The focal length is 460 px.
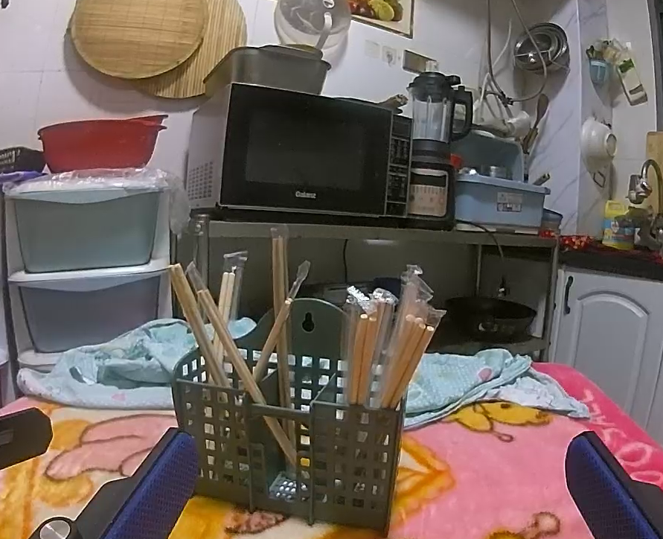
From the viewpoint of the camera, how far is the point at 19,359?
75.2 cm

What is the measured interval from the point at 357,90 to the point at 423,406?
3.844 ft

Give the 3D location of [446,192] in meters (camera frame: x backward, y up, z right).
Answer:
(-1.155, 0.204, 0.294)

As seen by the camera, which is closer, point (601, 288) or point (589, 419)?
point (589, 419)

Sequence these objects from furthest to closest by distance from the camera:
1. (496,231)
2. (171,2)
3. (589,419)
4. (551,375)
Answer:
(496,231) > (171,2) > (551,375) > (589,419)

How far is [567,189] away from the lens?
1.667 m

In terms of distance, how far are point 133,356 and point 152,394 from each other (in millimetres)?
104

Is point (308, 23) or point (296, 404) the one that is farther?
point (308, 23)

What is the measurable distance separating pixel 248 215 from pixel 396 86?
2.797ft

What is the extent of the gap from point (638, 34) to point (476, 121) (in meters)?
1.075

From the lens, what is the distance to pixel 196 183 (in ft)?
3.386

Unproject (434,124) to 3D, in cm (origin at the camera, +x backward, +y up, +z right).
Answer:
(-117.5, 39.6, 27.1)

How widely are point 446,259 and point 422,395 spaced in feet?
3.927

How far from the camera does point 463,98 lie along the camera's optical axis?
117.4 centimetres

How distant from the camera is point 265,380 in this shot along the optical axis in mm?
347

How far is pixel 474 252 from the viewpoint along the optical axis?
68.11 inches

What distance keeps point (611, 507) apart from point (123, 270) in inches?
34.23

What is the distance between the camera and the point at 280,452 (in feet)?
1.082

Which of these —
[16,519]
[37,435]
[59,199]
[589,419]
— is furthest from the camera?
[59,199]

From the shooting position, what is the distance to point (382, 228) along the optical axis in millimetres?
1052

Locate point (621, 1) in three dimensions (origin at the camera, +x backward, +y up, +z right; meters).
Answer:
(-1.586, 1.340, 1.327)

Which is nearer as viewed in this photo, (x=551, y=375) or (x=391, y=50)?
(x=551, y=375)

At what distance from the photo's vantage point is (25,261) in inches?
29.50
